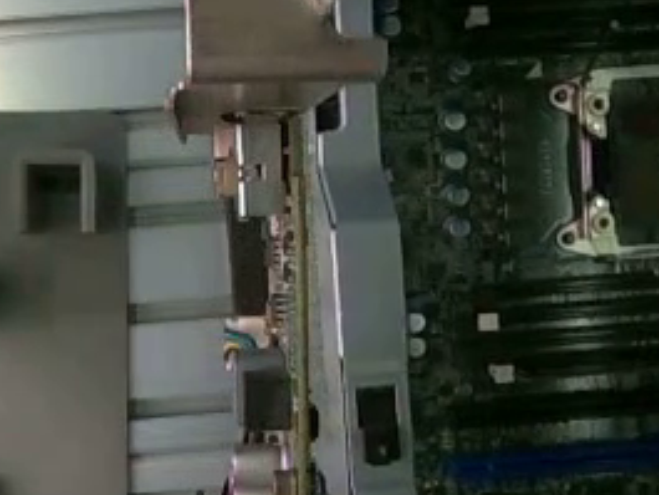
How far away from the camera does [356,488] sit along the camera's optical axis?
0.242m

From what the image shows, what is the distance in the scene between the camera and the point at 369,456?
0.793ft

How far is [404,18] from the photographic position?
1.293 feet

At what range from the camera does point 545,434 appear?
0.404 m

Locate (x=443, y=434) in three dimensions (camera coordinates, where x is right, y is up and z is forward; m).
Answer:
(0.045, -0.075, 0.399)

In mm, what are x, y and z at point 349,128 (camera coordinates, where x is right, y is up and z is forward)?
(4, 30, 256)

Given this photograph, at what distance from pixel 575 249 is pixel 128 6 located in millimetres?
204

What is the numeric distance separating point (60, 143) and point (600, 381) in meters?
0.237

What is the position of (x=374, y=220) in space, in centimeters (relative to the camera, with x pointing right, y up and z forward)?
(1.0, 0.6, 24.1)

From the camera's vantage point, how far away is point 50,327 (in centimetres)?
38.8

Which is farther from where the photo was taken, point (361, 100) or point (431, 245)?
point (431, 245)

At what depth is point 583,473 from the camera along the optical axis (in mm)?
407

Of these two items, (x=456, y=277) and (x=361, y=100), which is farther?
(x=456, y=277)

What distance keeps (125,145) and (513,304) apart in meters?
0.167

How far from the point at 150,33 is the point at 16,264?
0.109 metres

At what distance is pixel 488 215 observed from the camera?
400 mm

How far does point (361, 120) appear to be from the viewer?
0.256 m

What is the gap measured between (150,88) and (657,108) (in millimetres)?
201

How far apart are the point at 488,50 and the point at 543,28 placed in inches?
0.90

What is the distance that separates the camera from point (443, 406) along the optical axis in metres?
0.398
